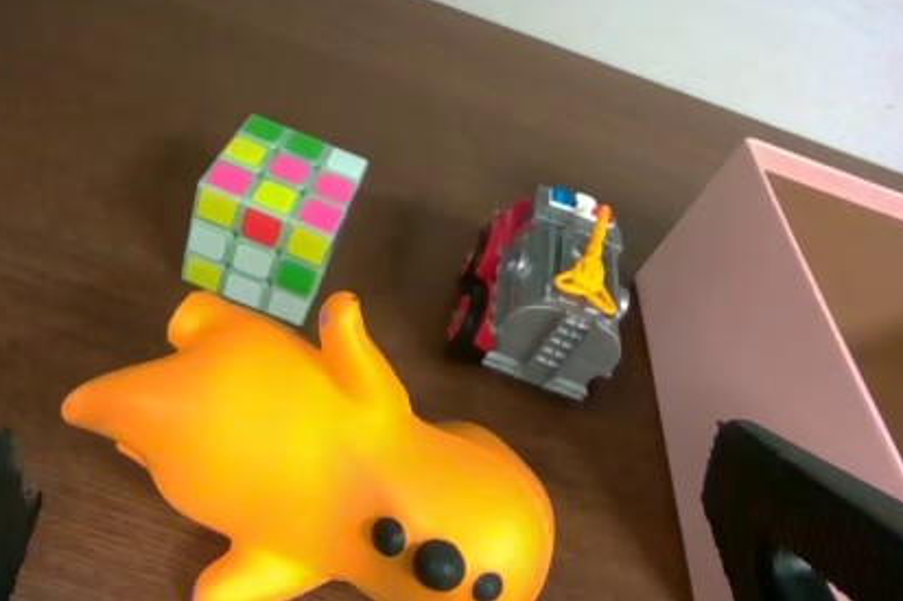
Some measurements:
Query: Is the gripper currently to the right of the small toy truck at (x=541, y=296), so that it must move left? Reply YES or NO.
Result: NO
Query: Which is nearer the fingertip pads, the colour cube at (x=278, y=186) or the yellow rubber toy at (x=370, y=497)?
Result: yellow rubber toy
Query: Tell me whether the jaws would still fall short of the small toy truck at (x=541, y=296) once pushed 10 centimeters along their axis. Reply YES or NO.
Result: YES
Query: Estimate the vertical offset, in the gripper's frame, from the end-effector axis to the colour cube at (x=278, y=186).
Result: 4.1 centimeters down
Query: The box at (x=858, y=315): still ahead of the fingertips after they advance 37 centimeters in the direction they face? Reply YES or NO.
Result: NO
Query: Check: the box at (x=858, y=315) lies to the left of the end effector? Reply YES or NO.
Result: NO
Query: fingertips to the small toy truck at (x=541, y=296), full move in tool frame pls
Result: 6.1 centimeters right, 7.2 centimeters down, 15.2 centimeters forward
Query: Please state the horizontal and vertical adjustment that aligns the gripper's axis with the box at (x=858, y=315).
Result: 26.2 centimeters right, 14.7 centimeters down
